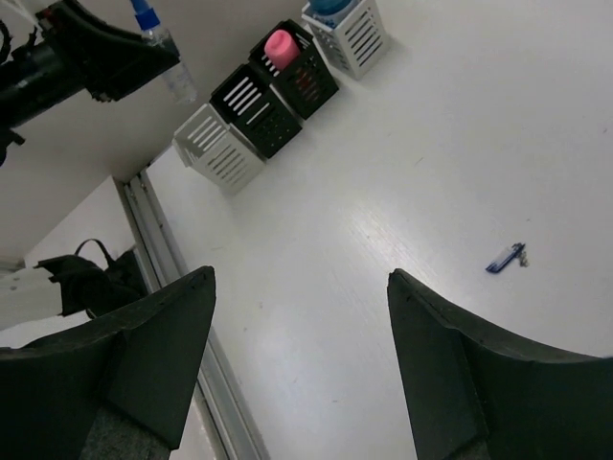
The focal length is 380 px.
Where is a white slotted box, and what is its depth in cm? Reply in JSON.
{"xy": [203, 133], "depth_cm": 58.1}
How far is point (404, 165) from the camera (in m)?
0.514
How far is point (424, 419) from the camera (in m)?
0.098
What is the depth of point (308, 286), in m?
0.512
